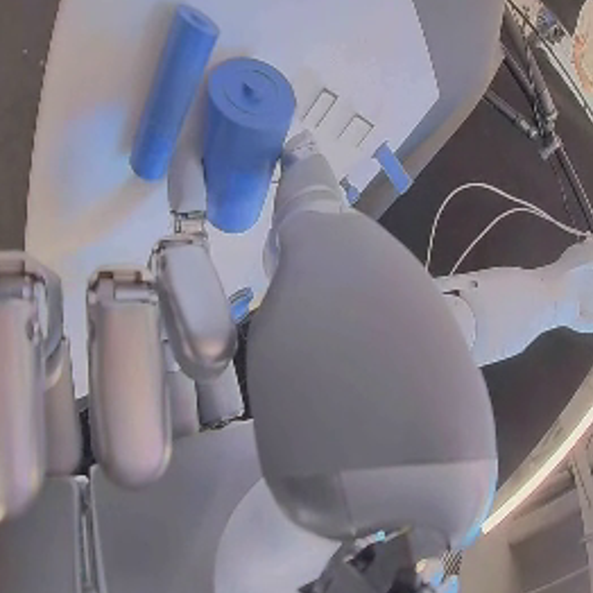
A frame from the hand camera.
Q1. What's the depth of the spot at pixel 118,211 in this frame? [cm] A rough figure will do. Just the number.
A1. 12

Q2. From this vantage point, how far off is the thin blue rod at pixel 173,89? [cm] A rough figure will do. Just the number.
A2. 8

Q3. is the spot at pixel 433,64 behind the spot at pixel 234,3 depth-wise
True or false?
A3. True.

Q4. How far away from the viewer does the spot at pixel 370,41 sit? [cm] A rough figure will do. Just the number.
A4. 15

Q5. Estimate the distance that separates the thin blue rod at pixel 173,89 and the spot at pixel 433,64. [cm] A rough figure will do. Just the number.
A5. 26

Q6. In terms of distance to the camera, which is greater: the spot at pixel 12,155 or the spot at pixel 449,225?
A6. spot at pixel 449,225

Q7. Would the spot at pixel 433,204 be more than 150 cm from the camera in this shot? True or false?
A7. False.

